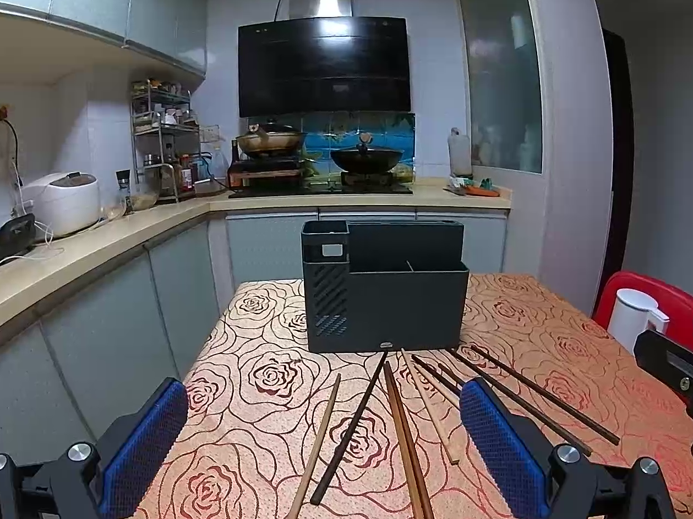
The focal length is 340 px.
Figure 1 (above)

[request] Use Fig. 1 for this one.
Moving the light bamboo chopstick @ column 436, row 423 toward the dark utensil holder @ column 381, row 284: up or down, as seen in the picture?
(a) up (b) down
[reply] a
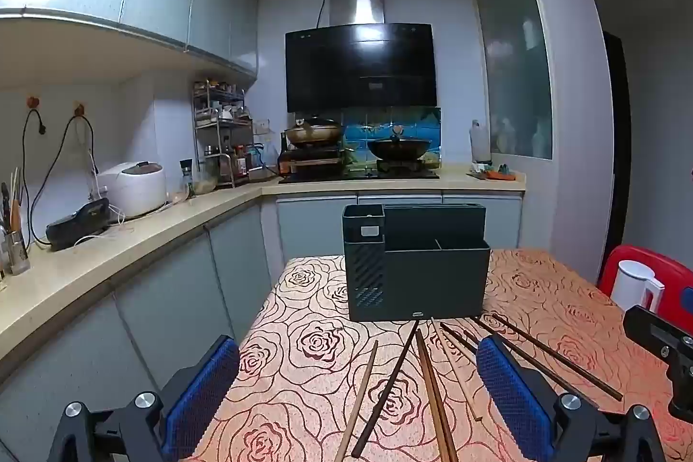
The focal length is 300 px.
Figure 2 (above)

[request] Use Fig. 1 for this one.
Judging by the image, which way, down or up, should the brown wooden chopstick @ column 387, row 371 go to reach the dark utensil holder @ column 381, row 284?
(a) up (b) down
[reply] a
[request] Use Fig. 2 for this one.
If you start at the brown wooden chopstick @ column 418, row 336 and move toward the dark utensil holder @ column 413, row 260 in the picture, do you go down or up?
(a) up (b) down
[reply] a
